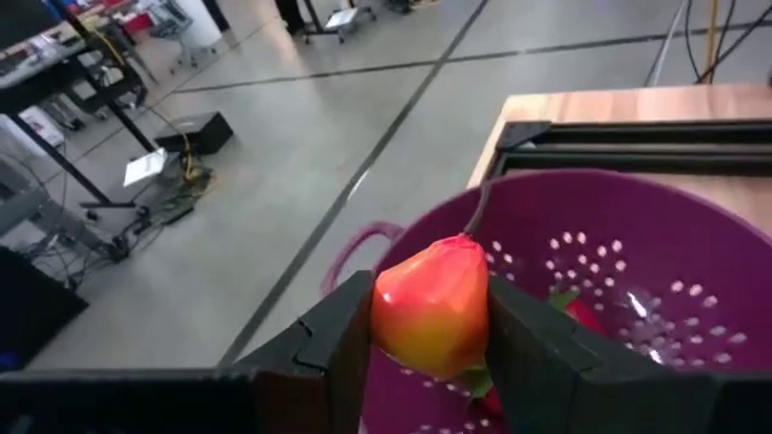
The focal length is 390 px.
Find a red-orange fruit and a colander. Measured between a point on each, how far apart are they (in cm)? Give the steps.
Red-orange fruit: pixel (432, 304), depth ≈ 9.0 cm
Colander: pixel (676, 228), depth ≈ 15.2 cm
Difference in the image plane ≈ 10.4 cm
Depth difference = 15.2 − 9.0 = 6.2 cm
Straight-line distance = √(difference in the image plane² + depth difference²) = √(10.4² + 6.2²) = 12.1 cm
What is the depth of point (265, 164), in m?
2.55
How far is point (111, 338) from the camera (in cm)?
184.2
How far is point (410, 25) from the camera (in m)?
3.49
